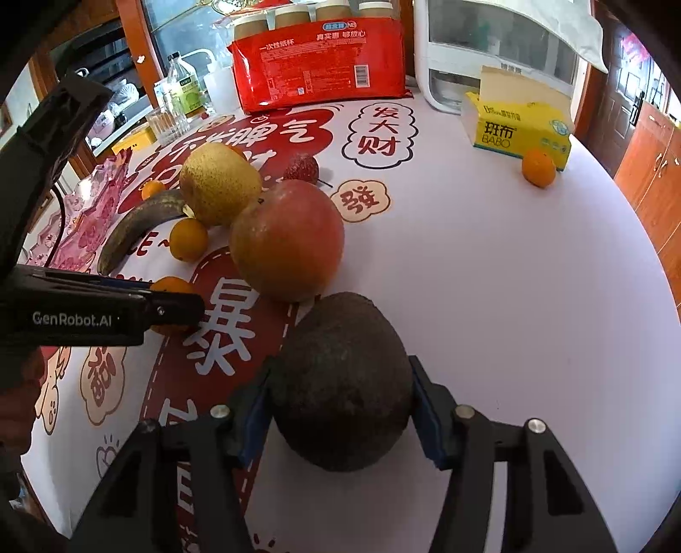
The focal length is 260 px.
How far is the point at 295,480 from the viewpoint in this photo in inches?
4.12

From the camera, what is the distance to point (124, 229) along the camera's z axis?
196 mm

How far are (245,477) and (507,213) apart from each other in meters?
0.27

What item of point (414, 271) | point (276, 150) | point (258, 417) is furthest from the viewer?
point (276, 150)

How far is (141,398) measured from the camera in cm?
13.0

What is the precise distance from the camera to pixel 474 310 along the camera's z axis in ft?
0.47

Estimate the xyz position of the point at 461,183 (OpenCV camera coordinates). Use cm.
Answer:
(11.0, -10.1, 20.7)

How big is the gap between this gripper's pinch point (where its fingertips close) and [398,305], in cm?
4.8

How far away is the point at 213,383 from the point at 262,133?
331 mm

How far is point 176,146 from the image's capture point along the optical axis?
14.14 inches

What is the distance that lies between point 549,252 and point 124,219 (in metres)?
0.41

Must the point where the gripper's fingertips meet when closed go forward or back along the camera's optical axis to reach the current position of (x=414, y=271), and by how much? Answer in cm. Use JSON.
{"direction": "forward", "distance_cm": 3.2}

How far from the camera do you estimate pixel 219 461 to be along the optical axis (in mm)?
54

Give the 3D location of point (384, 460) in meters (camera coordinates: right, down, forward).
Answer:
(0.021, 0.082, 0.107)

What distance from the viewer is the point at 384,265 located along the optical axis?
16.7 centimetres

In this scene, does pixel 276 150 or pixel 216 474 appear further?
pixel 276 150

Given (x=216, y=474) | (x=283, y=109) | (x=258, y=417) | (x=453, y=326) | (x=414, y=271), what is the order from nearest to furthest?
(x=216, y=474) < (x=258, y=417) < (x=453, y=326) < (x=414, y=271) < (x=283, y=109)

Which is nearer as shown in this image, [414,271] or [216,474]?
[216,474]

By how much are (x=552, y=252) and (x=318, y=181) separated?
0.21 metres

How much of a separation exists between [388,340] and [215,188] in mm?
153

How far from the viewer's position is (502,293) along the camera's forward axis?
0.15 m

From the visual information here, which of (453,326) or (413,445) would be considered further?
(453,326)

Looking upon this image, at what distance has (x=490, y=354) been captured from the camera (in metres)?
0.13

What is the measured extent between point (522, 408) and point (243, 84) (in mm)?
539

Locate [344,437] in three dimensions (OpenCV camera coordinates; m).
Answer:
(0.001, 0.049, 0.079)

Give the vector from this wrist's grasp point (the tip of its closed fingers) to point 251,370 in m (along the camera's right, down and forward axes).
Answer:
(-0.053, 0.008, 0.009)

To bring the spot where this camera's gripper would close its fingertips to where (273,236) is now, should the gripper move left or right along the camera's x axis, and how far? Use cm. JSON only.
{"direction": "left", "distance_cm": 3.3}
